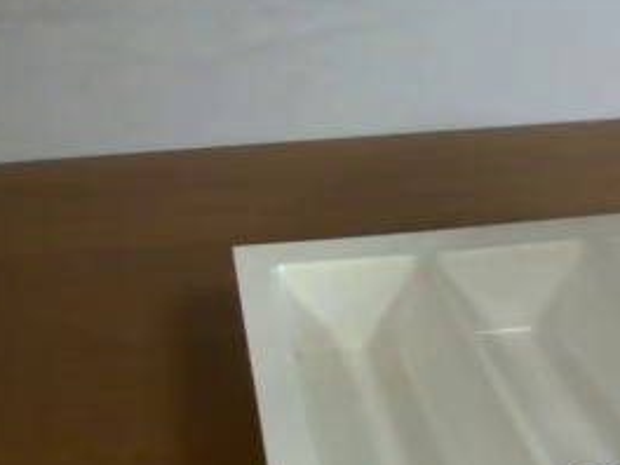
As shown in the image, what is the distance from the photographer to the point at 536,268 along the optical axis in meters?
0.393

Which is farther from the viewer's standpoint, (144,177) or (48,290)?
(144,177)

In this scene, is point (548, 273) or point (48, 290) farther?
point (48, 290)

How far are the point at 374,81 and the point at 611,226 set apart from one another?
0.831 ft

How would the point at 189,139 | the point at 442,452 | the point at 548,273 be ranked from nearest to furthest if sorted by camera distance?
the point at 442,452, the point at 548,273, the point at 189,139

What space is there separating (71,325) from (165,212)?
13.2cm

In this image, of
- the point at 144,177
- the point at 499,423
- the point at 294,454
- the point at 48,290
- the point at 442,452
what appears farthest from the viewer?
the point at 144,177

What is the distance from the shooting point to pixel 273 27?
0.574 metres

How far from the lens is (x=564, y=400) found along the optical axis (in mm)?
365

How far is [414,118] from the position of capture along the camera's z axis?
0.627 metres

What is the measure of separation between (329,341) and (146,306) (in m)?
0.105

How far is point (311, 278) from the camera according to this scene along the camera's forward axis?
0.376 metres

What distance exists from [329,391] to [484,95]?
0.345 metres

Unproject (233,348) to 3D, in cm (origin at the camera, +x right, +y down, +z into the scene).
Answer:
(-4.0, 5.9, 38.8)

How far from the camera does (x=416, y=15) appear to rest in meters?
0.588

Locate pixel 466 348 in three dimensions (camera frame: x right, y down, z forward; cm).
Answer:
(6.6, 5.0, 33.8)

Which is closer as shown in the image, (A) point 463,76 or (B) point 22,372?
(B) point 22,372

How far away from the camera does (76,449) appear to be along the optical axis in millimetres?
324

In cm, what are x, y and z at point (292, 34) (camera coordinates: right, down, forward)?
(-1.5, -14.9, 57.9)

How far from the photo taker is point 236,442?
330 millimetres

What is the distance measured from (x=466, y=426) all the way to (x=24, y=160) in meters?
0.413

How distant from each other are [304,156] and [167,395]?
0.924 ft

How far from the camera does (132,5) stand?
1.798 feet
